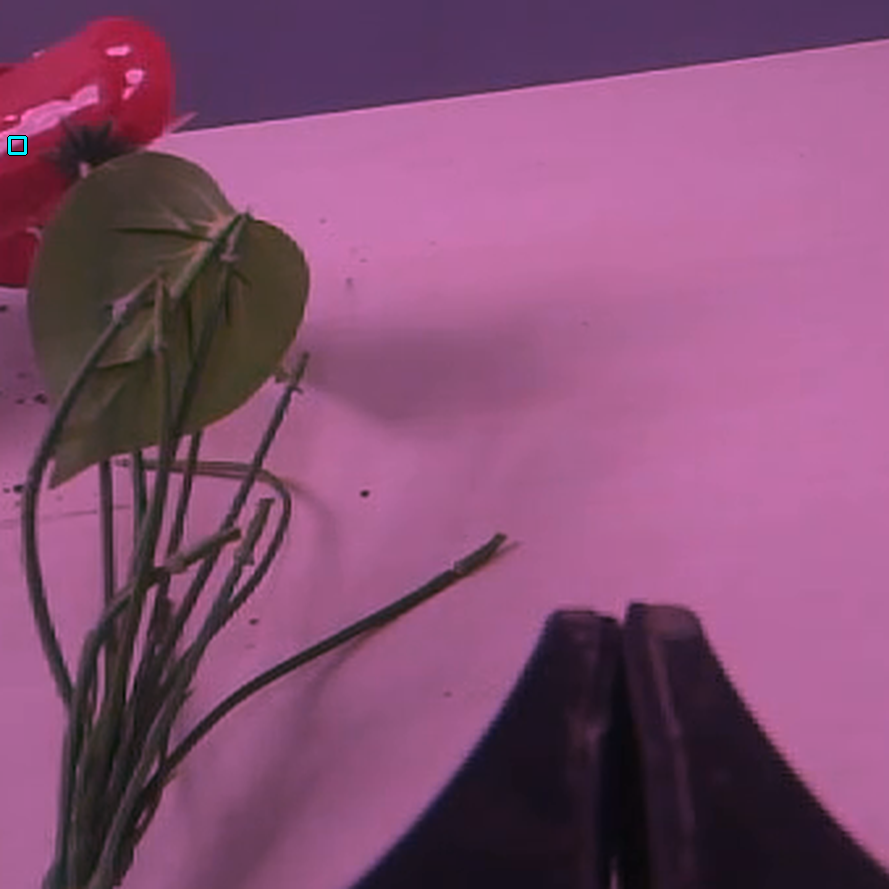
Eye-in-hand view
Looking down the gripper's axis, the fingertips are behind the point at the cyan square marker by twenty-nine centimetres.
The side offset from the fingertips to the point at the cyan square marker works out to eighteen centimetres to the left.
